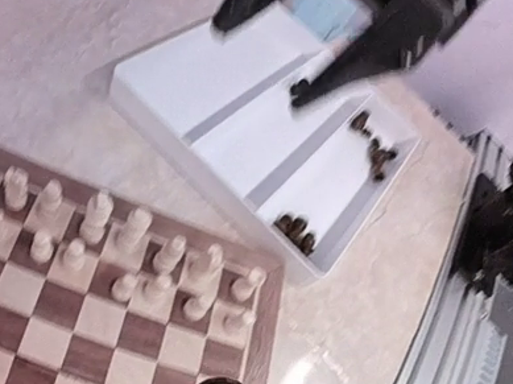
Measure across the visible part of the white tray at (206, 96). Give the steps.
Physical size ≈ 27.1 cm
Edge pixels: (181, 34), (364, 217)
Size in pixels = √((364 - 181)² + (217 - 34)²) = 259 px
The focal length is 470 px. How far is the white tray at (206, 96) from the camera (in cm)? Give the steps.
Distance from the camera = focal length · physical size / size in pixels = 470 · 27.1 / 259 = 49.2 cm
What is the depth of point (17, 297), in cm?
29.4
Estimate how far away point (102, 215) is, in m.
0.303
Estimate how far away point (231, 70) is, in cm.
51.3
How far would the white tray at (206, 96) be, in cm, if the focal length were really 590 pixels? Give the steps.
Distance from the camera = focal length · physical size / size in pixels = 590 · 27.1 / 259 = 61.7 cm
